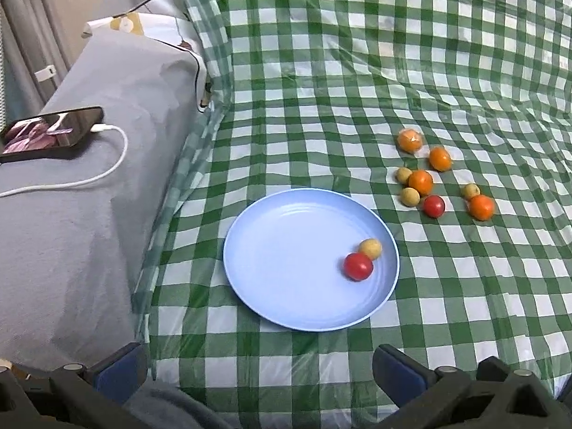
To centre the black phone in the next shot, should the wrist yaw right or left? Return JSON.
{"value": "left"}

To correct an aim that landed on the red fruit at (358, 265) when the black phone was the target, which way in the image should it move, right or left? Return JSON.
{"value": "left"}

